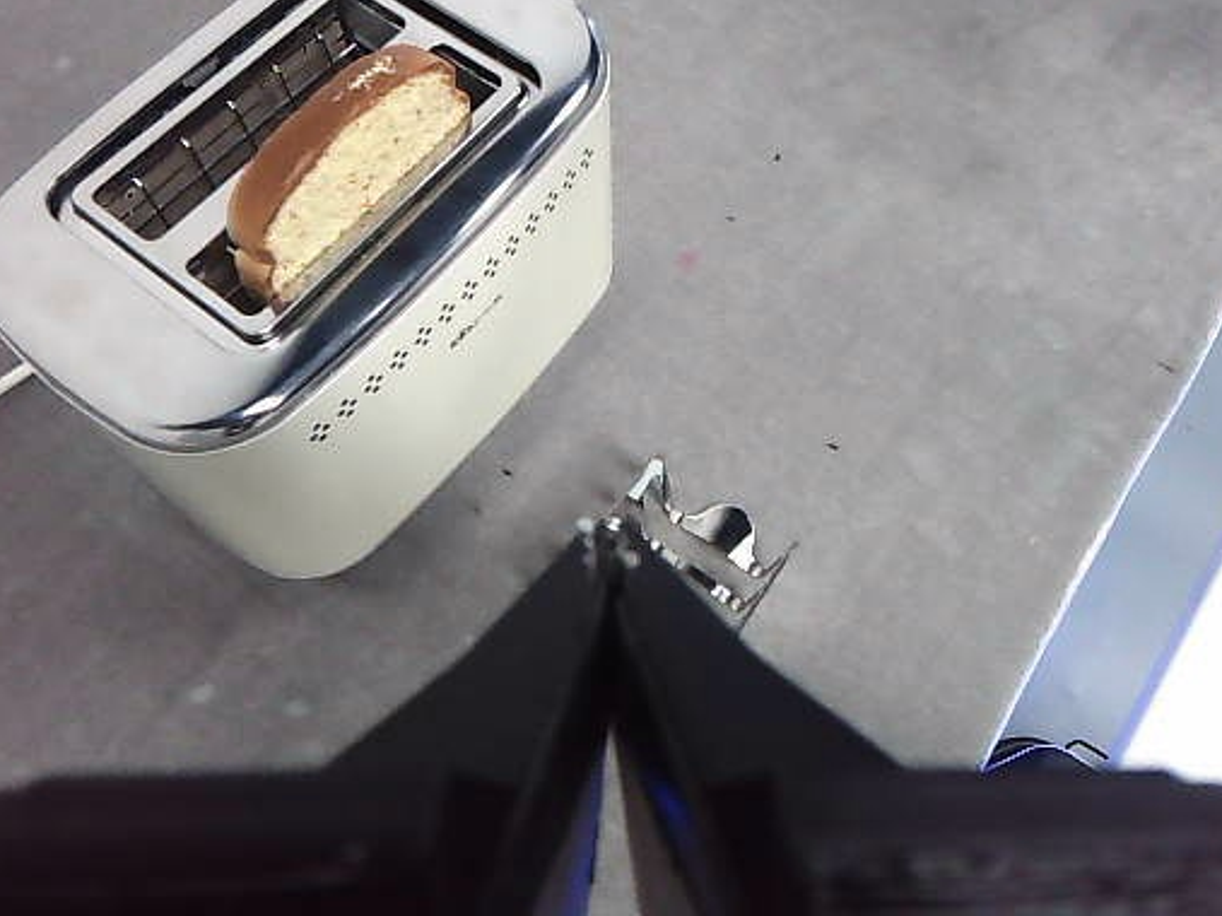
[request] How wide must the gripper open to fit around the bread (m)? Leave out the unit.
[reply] 0.047
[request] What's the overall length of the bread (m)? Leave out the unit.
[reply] 0.117
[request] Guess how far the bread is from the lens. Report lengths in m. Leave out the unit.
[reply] 0.422
